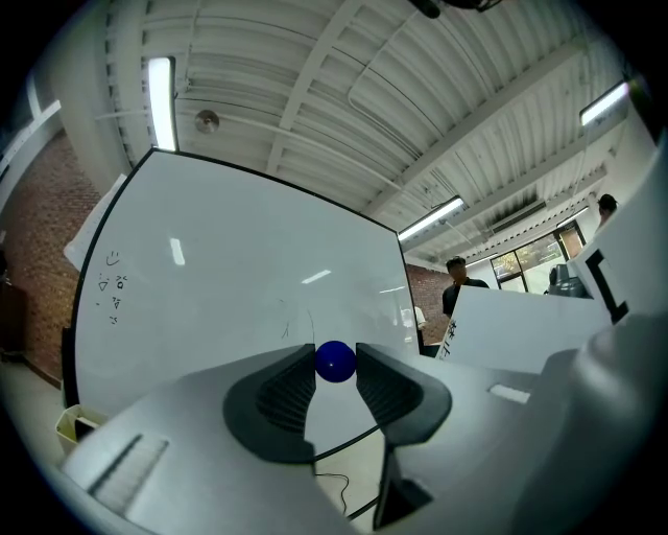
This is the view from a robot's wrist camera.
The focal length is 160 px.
1. When you look at this picture and think about how far things are from the camera, which would you say is nearer, point 258,332 or point 343,194? Answer in JSON.
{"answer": "point 258,332"}
2. Estimate how far point 332,245 lies from the blue ball at 336,364 in the physical scene. Answer in centimeters. Round it. Answer in JSON.
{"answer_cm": 48}
3. So how far away from us is the blue ball at 336,364 in this picture in centimeters? Round it. Answer in JSON.
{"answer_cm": 9}
4. Find the distance between point 349,212 and the camera. Answer in centimeters. Round it. Answer in JSON.
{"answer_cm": 67}
5. I want to know how far point 434,275 is from the camera. Answer in centimeters. Round it. Answer in JSON.
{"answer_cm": 409}
6. Of the two, point 332,245 and point 412,135, which is closest to the camera? Answer in JSON.
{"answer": "point 332,245"}
7. Need depth of point 395,141 from the camera. Answer in centimeters. Round it. Answer in JSON.
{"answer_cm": 135}
8. How far is point 349,212 located from point 412,135 in centimeters? Round it. Answer in JSON.
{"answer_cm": 148}
